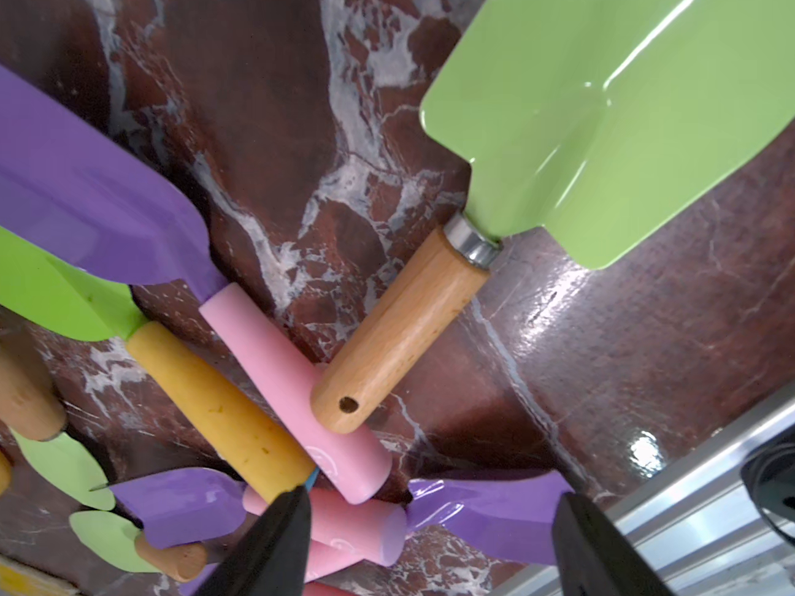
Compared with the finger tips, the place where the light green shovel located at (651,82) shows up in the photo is higher.
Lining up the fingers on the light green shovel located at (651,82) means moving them 0.053 m right and 0.082 m up.
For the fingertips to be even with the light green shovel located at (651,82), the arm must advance 0.047 m.
